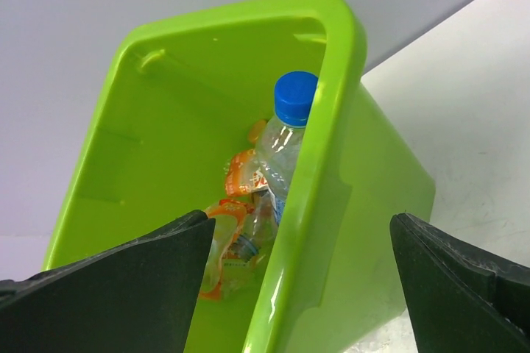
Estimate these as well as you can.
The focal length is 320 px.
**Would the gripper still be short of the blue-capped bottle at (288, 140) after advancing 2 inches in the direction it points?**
Yes.

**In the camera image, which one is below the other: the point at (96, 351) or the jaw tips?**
The point at (96, 351).

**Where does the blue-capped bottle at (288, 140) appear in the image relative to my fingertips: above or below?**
Above.

